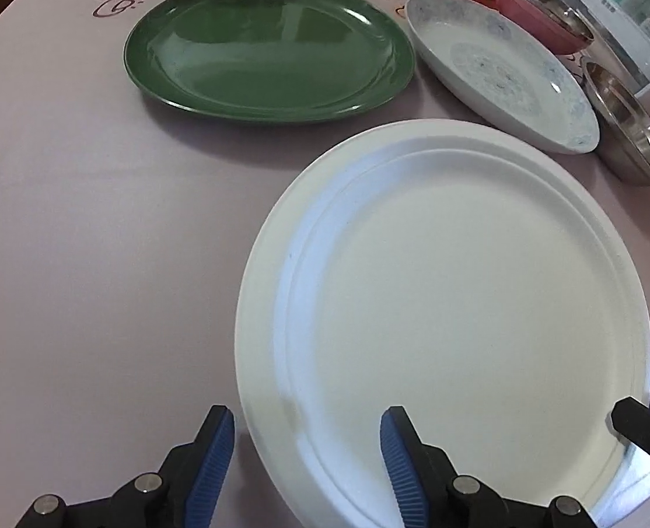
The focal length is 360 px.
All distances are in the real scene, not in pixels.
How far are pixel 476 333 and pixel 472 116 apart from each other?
0.152m

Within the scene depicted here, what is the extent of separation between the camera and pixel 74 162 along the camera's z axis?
0.154 metres

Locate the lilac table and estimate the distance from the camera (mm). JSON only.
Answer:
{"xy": [42, 279], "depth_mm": 131}

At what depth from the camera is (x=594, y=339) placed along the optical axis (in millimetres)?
162

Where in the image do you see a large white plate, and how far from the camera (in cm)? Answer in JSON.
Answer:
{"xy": [445, 338], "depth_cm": 15.2}

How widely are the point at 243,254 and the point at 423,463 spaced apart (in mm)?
111

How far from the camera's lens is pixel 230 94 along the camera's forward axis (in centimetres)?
17.7

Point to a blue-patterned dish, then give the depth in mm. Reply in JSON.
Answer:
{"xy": [498, 69], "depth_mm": 248}

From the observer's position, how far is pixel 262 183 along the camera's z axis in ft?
0.548

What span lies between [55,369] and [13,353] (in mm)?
28

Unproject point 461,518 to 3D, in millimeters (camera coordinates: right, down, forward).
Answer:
(30, 51, 57)

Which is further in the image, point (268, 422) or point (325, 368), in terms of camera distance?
point (325, 368)

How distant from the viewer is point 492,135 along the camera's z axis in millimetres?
173

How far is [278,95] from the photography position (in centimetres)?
18.2

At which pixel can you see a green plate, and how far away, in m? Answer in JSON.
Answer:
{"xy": [270, 51], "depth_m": 0.196}

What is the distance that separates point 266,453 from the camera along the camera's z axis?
109 millimetres

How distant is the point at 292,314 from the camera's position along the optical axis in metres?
0.132

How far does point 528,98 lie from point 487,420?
25.7 cm

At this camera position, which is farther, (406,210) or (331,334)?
(406,210)

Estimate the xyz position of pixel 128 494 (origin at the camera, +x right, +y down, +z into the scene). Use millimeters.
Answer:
(-46, 52, 61)

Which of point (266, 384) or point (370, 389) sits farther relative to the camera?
point (370, 389)
